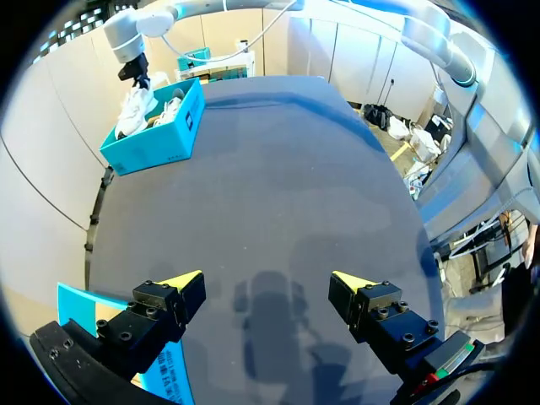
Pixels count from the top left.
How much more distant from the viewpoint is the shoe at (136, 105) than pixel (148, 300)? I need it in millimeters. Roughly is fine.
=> approximately 328 millimeters
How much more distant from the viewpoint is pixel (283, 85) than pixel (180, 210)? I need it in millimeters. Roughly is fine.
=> approximately 347 millimeters
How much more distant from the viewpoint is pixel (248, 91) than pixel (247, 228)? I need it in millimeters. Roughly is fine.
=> approximately 333 millimeters
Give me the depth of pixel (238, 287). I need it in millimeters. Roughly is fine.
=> approximately 312 millimeters
